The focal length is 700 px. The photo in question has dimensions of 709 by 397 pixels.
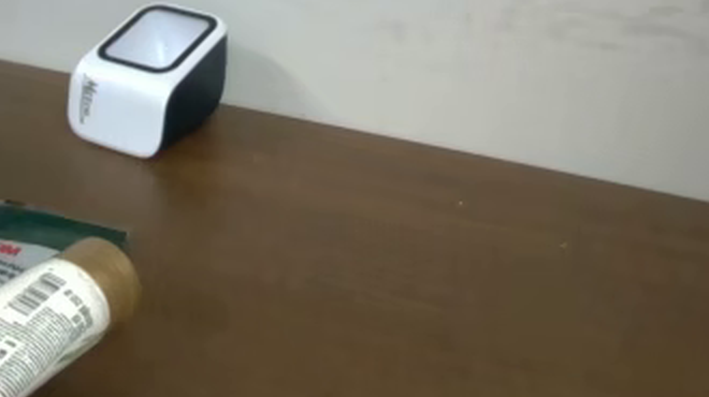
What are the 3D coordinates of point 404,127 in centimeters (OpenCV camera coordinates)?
(4.4, -6.4, 63.9)

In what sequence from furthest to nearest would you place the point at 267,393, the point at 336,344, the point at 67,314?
the point at 336,344, the point at 267,393, the point at 67,314

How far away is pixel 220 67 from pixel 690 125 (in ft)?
1.296

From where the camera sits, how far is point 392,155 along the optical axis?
0.607 meters

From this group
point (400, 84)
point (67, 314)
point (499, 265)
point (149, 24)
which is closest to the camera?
point (67, 314)

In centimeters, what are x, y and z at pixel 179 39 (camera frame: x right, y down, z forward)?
(-14.4, -13.0, 55.9)

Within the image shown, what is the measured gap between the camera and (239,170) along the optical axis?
543mm

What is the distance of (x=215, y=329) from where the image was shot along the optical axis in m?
0.379

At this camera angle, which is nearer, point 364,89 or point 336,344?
point 336,344

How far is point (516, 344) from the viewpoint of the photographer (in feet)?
1.339

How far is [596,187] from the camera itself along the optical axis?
0.612 meters

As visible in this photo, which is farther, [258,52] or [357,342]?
[258,52]

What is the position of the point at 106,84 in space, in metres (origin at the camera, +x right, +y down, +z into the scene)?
(-0.192, -0.088, 0.524)

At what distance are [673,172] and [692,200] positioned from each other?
1.11 inches

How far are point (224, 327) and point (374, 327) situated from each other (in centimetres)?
8.6

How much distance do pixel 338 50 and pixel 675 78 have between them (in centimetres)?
27.8

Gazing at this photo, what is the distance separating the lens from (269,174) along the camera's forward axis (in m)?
0.547

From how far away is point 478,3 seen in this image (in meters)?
0.582

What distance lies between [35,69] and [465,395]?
1.749 feet

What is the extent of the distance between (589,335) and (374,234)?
15.2 centimetres

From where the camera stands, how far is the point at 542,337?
16.37 inches

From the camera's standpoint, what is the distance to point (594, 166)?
0.625 meters
